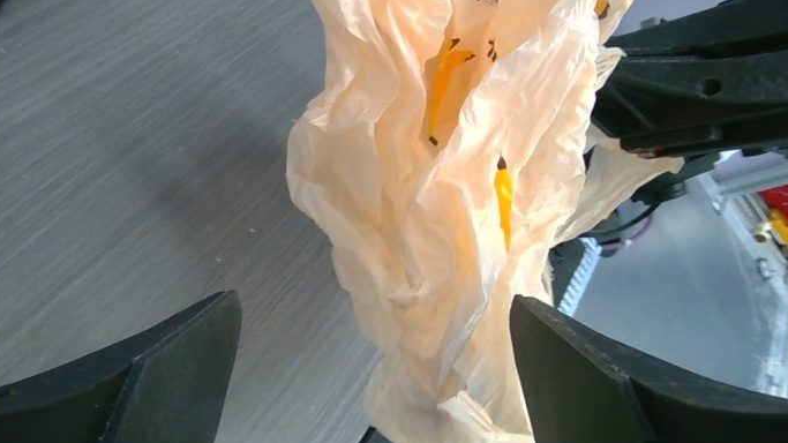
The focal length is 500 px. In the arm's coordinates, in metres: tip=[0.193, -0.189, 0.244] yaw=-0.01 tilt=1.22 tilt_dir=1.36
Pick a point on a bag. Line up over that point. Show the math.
Bag: at (435, 226)
Spot straight below the gripper: (206, 351)
Error right in the image: about 0.014 m
Error up in the image: about 0.022 m
Image right, in the arm's axes = (cos(yaw), sin(yaw)) = (cos(-0.01), sin(-0.01)) = (1.000, -0.010)
Image up, in the arm's axes = (-sin(yaw), cos(yaw)) = (0.010, 1.000)
Move = error right * image right + error up * image up = 0.014 * (1.000, -0.010) + 0.022 * (0.010, 1.000) = (0.014, 0.022) m
Goal = tip + move = (0.193, -0.189) + (0.014, 0.022) = (0.207, -0.167) m
Length of the move = sqrt(0.014^2 + 0.022^2) = 0.026 m
Lined up before moving (within 0.02 m)? 0.026 >= 0.02, so no
